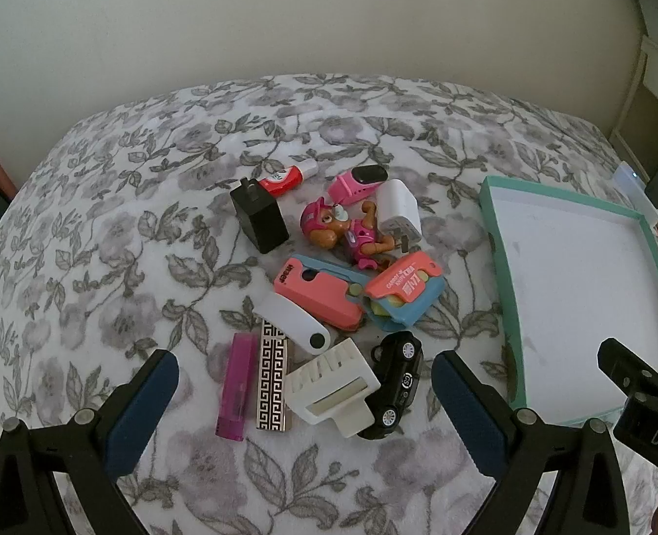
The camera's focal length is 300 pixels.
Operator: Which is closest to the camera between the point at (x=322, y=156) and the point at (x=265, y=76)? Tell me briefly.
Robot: The nearer one is the point at (x=322, y=156).
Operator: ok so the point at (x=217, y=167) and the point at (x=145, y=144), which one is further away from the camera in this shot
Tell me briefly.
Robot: The point at (x=145, y=144), by depth.
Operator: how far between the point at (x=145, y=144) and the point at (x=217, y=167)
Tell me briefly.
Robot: It's about 19.8 cm.
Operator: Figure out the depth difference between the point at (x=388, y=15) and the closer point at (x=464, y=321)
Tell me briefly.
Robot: Roughly 15.5 cm.
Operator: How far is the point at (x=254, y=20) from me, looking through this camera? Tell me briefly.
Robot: I'd estimate 40.2 cm.
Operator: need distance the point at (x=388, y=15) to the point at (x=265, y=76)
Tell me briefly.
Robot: 26.7 cm or so.
